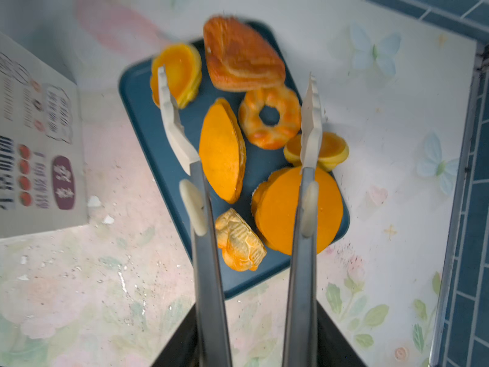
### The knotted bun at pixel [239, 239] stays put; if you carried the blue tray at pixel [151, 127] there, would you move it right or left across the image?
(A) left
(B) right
B

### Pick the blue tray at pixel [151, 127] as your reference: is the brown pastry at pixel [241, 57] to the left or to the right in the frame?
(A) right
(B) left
A

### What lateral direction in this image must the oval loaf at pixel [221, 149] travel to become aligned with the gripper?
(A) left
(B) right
B

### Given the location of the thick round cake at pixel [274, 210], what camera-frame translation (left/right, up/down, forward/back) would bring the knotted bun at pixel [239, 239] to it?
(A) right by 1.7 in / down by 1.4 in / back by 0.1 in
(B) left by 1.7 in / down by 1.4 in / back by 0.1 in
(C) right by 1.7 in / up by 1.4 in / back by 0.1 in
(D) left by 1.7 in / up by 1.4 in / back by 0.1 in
C

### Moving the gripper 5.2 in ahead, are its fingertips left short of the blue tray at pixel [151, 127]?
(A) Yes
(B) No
A

